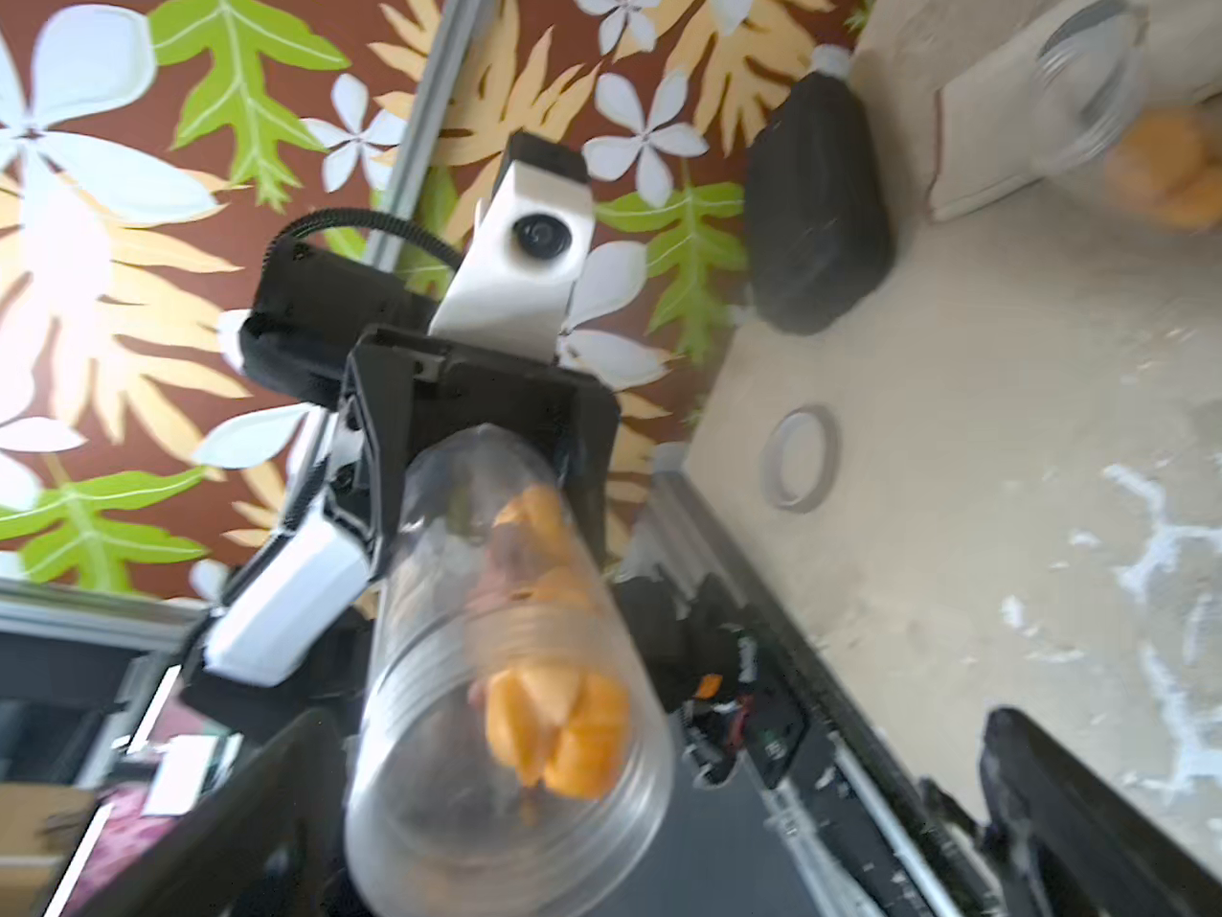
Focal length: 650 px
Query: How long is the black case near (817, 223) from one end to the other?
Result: Approx. 9.7 inches.
